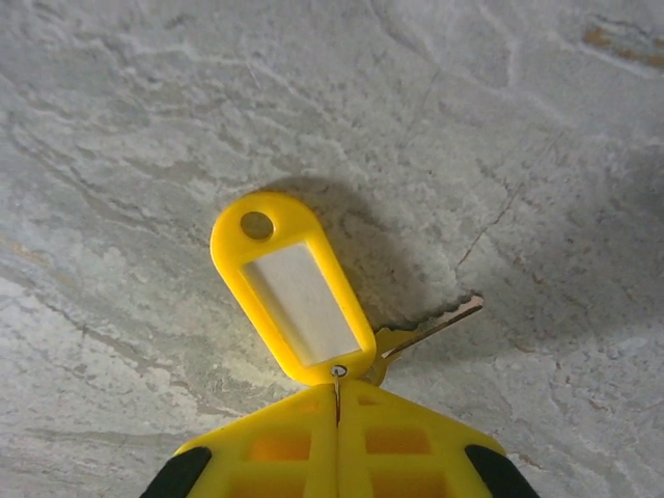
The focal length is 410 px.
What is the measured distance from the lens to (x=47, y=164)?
6.9 centimetres

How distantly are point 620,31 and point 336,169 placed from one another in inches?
1.97

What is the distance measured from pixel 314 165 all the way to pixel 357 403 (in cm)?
4.7

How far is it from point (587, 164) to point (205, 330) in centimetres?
8.4

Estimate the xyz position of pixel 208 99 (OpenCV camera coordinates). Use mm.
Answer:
(-20, -24, 65)

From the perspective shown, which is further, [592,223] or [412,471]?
[592,223]

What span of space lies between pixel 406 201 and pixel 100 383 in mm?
83

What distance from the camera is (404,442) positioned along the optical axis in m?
0.07

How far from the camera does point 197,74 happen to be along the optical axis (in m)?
0.06

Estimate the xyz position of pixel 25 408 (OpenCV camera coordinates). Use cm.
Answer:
(-7.6, 3.9, 9.9)

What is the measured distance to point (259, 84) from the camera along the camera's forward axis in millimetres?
64

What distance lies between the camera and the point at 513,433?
11.6cm

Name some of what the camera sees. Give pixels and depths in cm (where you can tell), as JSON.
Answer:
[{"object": "keyring", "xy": [337, 376]}, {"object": "table", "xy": [156, 104], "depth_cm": 6.5}, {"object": "yellow tag", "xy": [296, 280], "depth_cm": 8.1}, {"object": "yellow-headed key", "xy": [423, 331], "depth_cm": 9.4}]

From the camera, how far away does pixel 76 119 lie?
0.07 meters

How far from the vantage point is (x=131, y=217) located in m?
0.07

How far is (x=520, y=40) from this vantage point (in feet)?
0.21

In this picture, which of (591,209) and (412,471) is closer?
(412,471)
